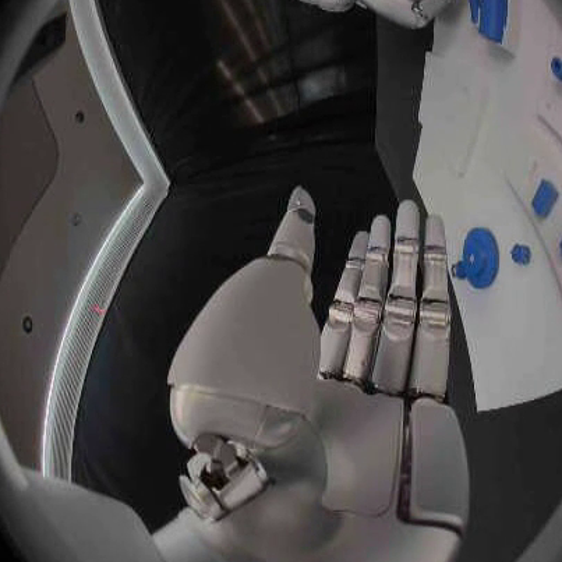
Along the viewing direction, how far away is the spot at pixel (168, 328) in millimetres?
824
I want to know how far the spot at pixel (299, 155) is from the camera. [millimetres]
1065
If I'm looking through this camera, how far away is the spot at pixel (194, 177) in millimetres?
1433
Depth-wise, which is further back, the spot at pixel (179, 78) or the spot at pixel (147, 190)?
spot at pixel (147, 190)
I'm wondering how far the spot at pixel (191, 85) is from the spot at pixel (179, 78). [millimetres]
121
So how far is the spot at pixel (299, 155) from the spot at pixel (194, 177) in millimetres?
932
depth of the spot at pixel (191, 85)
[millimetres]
950
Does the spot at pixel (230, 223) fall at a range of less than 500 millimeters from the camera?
no
